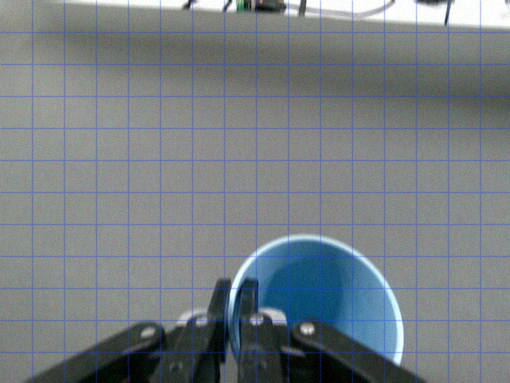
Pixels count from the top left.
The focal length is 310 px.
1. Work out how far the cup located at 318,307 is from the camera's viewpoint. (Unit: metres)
Around 0.190 m.
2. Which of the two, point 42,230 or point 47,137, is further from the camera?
Point 47,137.
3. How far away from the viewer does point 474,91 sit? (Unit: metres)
Around 0.405 m.
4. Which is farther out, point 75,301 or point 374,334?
Point 75,301.
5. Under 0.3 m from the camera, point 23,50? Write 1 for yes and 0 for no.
0
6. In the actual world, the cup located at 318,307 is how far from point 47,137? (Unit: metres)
Around 0.387 m.
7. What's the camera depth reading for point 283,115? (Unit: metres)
Around 0.393 m.
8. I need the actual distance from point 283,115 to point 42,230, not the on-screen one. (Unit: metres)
Around 0.298 m.
